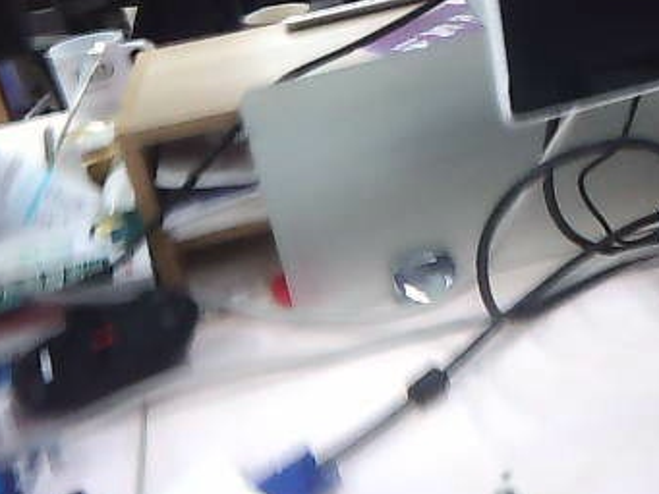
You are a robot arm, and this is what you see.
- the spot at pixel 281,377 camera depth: 21.0 inches.
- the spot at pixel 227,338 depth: 22.9 inches.
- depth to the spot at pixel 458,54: 19.6 inches.
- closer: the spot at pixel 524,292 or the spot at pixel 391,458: The spot at pixel 391,458.
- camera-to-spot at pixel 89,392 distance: 20.7 inches.
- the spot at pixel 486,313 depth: 21.3 inches.
